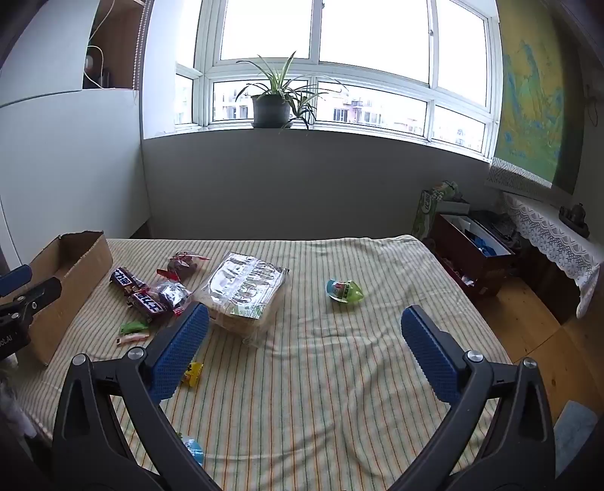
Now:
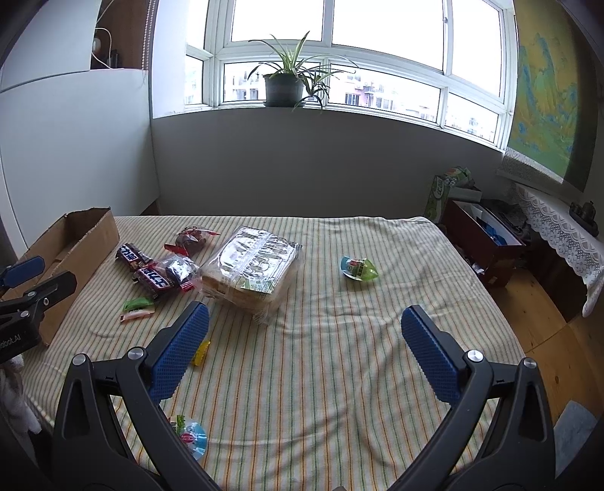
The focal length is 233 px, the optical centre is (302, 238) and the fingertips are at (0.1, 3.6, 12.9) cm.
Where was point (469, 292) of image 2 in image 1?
[454, 308]
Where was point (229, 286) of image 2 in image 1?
[219, 312]
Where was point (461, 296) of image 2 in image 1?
[447, 313]
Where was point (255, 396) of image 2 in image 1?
[247, 414]
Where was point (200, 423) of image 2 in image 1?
[196, 440]
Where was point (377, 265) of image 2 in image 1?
[363, 286]
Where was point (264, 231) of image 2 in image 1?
[252, 257]
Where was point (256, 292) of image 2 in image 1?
[245, 318]
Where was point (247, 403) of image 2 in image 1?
[240, 421]
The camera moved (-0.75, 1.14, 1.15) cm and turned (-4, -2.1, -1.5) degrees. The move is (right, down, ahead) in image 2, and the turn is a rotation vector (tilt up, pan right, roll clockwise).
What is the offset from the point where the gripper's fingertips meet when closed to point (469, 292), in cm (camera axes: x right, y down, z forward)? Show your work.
In image 1: (454, 308)
Lens distortion: too large to triangulate
Depth ≈ 25.9 cm
Right of the camera ≈ 23.4 cm
Down from the camera ≈ 7.6 cm
Offset = (right, down, depth) - fingertips = (23.4, 7.6, 25.9) - (0.1, 3.6, 12.9) = (23.3, 4.0, 13.0) cm
If I closed now, would that point be between the fingertips? no
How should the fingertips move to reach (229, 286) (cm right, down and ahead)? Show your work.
In image 1: (219, 312)
Lens distortion: small
With the camera's turn undone = (219, 312) rotated by (4, 2.1, 1.5) degrees = (228, 292)
Parallax in y = 292 - 286 = 6 px, too small to triangulate
Depth ≈ 21.7 cm
Right of the camera ≈ -7.2 cm
Down from the camera ≈ 4.7 cm
Offset = (right, down, depth) - fingertips = (-7.2, 4.7, 21.7) - (0.1, 3.6, 12.9) = (-7.3, 1.1, 8.8) cm
If I closed now, would that point be between the fingertips? no
